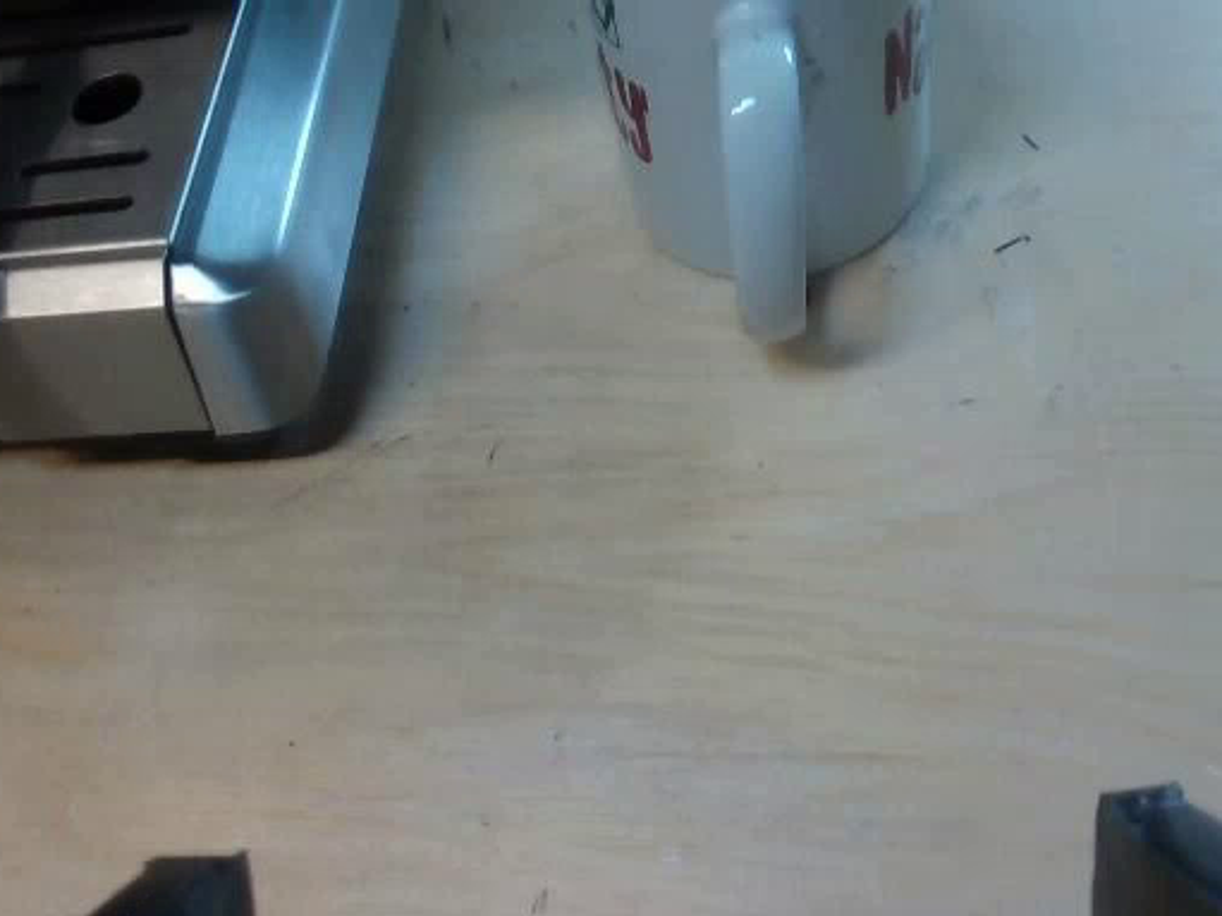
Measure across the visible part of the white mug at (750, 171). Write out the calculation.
Physical size ≈ 7.4 cm
Endpoints: (630, 171), (924, 171)
Size in pixels = 924 − 630 = 294 px
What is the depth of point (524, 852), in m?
0.304
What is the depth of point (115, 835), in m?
0.321
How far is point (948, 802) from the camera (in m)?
0.294
